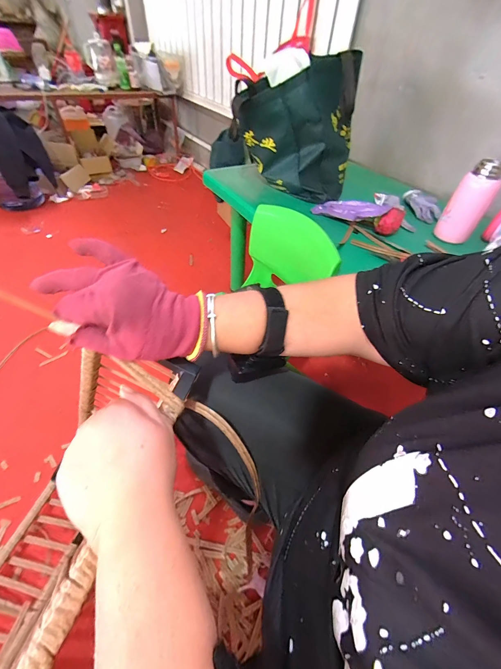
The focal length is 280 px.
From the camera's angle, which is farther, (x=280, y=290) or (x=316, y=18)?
(x=316, y=18)

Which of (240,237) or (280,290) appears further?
(240,237)

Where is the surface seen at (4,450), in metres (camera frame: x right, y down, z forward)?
(-0.703, 0.331, 0.808)

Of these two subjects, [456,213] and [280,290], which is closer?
[280,290]

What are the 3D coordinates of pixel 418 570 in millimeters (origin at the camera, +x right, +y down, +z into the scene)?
(87, 123, 147)

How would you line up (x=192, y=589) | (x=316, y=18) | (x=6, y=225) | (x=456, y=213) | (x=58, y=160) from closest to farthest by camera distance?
(x=192, y=589) < (x=456, y=213) < (x=316, y=18) < (x=6, y=225) < (x=58, y=160)

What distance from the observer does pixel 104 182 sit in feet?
6.640

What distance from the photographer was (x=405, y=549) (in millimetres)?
156

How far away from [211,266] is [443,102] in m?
0.956

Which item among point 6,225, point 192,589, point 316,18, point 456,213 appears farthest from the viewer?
point 6,225

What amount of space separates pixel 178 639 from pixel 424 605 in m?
0.126

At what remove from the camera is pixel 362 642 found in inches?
5.95

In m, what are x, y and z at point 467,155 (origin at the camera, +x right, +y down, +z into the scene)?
(0.571, -0.472, 0.744)

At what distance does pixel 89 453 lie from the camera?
20.5 centimetres

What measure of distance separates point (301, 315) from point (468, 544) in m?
0.204

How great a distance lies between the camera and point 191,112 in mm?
1983

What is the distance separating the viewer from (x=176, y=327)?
0.864ft

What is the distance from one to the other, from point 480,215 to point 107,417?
789mm

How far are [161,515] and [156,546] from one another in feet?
0.057

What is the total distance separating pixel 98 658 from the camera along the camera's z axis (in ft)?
0.486

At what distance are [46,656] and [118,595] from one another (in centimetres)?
7.3

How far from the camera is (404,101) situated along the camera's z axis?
2.544 feet

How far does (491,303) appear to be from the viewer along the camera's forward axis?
0.625ft
